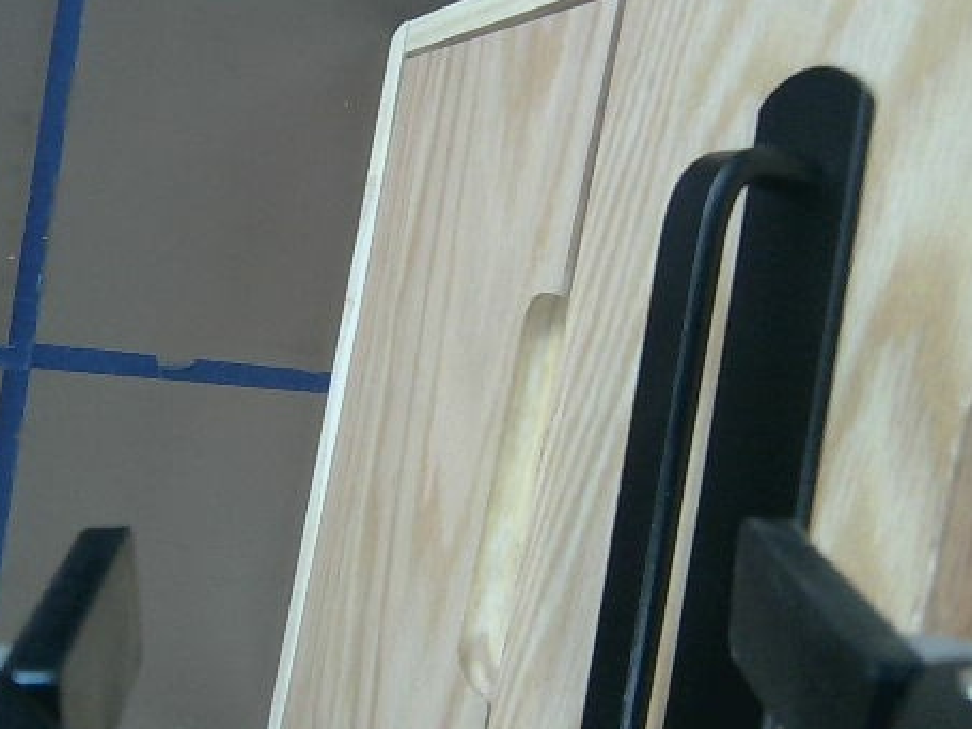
You're looking through the wrist camera. How would you move to aim straight at the handle near column 802, row 169? A rough figure will do. Don't use digits.
Answer: Eight centimetres right, then six centimetres up
How far does the hand need to go straight ahead to be even with the handle near column 802, row 169? A rough figure will do. Don't use digits.
Answer: Six centimetres
